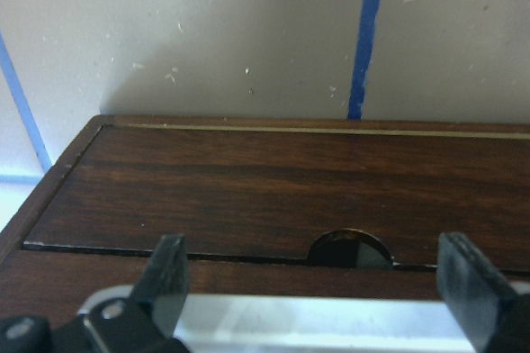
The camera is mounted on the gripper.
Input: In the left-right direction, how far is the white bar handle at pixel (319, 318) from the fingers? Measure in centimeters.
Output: Right by 0.4 centimetres
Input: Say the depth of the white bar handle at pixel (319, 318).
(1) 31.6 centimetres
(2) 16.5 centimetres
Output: (2) 16.5 centimetres
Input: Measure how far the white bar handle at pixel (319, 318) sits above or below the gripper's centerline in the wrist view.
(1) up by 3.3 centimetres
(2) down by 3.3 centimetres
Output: (2) down by 3.3 centimetres
